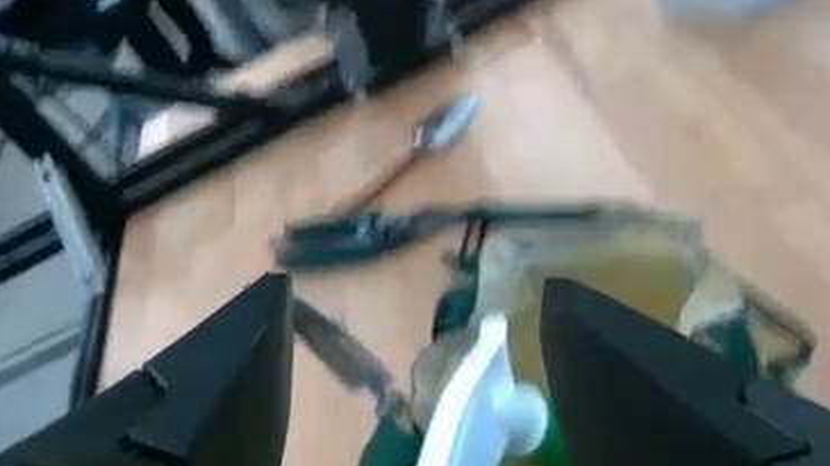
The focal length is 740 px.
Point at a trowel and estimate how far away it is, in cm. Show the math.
Location: (442, 128)
Endpoints: (354, 213), (475, 96)
Size in the image = sqrt((475 - 354)^2 + (213 - 96)^2) = 168 px
Real size: about 15.3 cm
Distance = focal length * real size / size in the image = 740 * 15.3 / 168 = 67.4 cm
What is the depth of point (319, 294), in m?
0.578
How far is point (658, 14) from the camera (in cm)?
62.0
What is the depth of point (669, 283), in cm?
29.2
